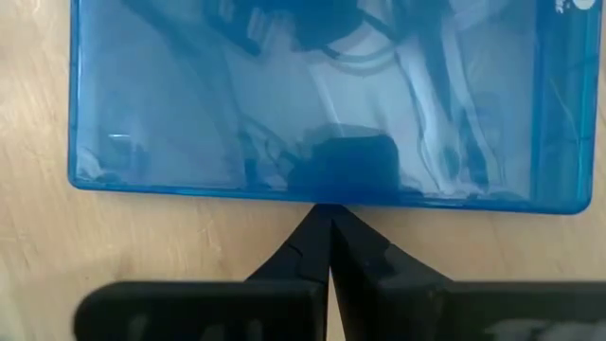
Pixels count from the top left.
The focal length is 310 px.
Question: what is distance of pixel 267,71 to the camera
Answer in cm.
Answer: 10.7 cm or so.

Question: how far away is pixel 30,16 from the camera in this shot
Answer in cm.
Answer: 12.2 cm.

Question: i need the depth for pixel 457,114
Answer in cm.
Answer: Looks like 10.1 cm.

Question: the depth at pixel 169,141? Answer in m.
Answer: Looks like 0.110 m.

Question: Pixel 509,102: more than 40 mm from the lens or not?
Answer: Yes.

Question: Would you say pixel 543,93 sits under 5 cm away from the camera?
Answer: No.

